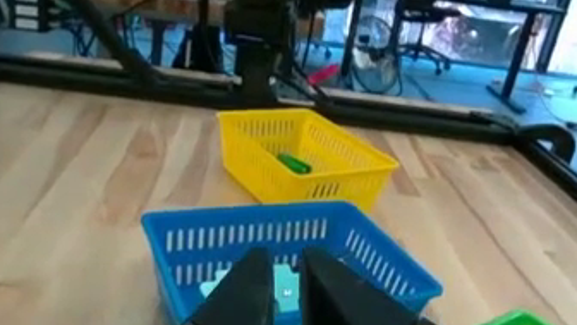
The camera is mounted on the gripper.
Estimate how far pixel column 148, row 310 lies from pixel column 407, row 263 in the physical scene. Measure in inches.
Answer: 6.4
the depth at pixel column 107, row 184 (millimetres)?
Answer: 489
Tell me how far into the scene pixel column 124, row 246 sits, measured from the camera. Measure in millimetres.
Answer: 403
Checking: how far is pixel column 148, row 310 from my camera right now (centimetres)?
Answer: 34.2
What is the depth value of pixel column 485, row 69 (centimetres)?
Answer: 409.9
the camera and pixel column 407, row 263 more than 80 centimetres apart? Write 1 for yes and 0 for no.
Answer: 0
